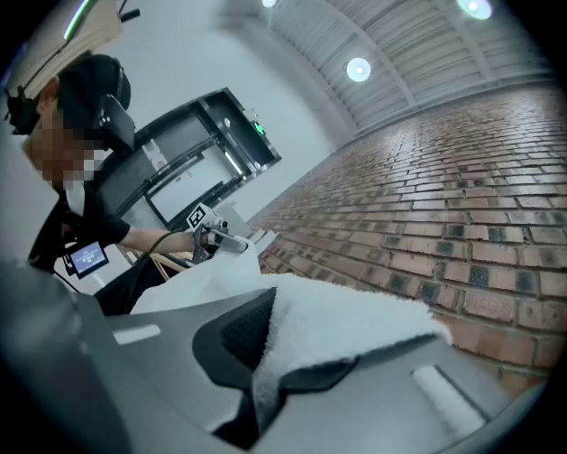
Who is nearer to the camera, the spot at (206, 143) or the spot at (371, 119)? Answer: The spot at (206, 143).
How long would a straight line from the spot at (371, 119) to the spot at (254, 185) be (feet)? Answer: 10.0 ft.
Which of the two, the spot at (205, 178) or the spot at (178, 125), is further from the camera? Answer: The spot at (205, 178).
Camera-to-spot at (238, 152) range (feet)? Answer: 6.5 ft.
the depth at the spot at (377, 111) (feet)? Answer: 6.8 ft.
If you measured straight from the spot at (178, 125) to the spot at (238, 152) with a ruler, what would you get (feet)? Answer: 4.0 ft.
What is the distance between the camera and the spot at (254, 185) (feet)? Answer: 7.1 ft.
